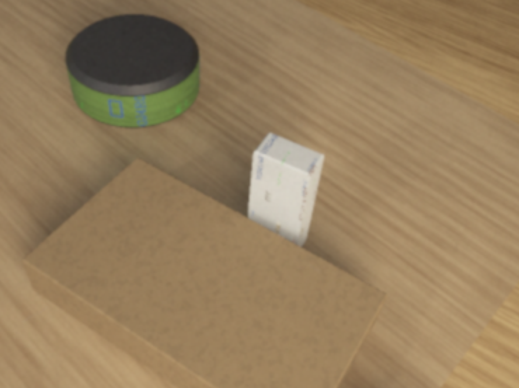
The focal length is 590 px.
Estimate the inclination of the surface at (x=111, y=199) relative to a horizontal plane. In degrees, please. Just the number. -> 0
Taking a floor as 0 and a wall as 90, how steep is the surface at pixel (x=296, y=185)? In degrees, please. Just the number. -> 90
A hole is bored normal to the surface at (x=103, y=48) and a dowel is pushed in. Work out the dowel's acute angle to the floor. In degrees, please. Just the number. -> 90
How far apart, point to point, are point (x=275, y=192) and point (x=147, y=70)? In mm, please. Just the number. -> 131
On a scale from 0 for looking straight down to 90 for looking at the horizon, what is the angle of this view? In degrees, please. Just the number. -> 40
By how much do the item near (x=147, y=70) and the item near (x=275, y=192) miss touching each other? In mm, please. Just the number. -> 94
